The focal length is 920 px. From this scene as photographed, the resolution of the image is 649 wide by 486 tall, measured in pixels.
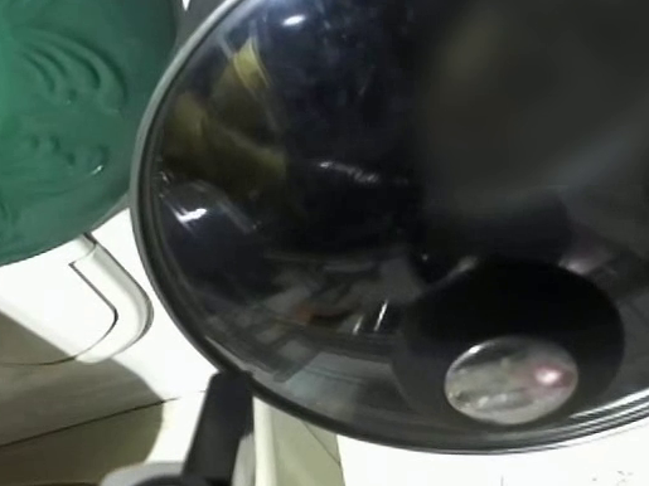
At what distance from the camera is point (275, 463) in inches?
18.47

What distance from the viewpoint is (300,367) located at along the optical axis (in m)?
0.279

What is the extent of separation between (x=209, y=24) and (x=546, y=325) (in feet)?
0.328

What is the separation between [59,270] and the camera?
0.424 metres

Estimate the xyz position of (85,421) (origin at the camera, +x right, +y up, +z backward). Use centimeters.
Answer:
(-13.4, -10.0, -51.5)

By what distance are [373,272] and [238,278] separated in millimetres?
40

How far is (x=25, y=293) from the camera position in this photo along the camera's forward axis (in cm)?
43.7

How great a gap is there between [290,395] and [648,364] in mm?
110

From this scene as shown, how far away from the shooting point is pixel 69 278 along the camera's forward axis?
42.8 centimetres

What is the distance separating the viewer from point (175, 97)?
22.5 centimetres

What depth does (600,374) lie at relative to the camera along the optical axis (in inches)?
8.21

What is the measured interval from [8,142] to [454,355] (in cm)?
22.3

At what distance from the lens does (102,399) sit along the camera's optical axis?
1.642 ft

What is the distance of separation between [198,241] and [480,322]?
0.308 feet

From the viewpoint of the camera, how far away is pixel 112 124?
14.06 inches

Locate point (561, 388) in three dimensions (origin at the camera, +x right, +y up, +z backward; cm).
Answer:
(5.4, -3.3, -20.8)

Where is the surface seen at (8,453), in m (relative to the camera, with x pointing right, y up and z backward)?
(-0.183, -0.123, -0.533)

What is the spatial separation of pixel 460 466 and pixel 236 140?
0.240m
